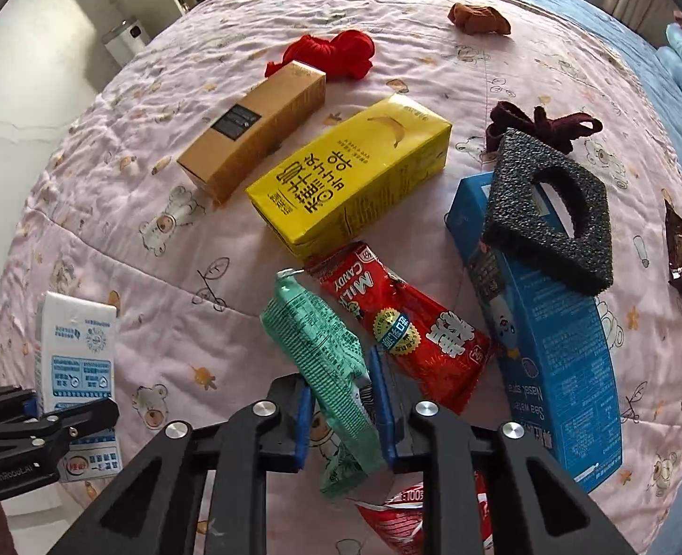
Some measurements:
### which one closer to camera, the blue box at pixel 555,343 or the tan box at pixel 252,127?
The blue box.

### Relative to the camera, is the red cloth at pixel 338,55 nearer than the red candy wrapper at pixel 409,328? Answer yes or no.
No.

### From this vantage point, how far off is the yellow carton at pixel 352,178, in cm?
14.2 cm.

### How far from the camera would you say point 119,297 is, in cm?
18.3 cm.

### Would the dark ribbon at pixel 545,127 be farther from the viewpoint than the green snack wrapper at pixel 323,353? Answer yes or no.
Yes.

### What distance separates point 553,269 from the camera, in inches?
3.9 in.

